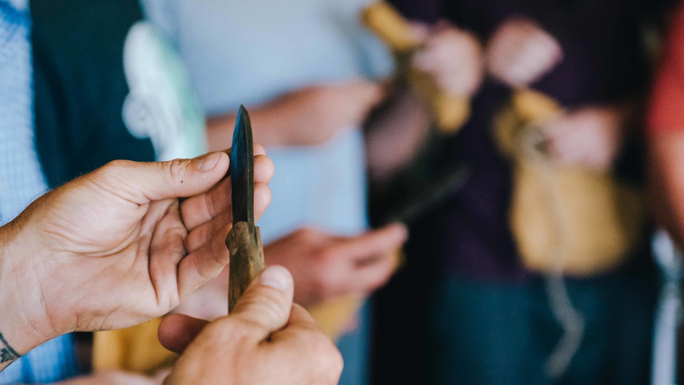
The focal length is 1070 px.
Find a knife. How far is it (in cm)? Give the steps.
Location: (243, 213)
Opposite edges: (233, 309), (243, 108)
Size in the image = sqrt((243 - 233)^2 + (309 - 108)^2) = 201 px
Physical size ≈ 11.0 cm
Distance from the camera = focal length * physical size / size in the image = 1070 * 11.0 / 201 = 58.6 cm
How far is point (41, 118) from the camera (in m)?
0.87
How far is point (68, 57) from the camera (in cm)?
88.8
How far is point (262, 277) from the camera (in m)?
0.57
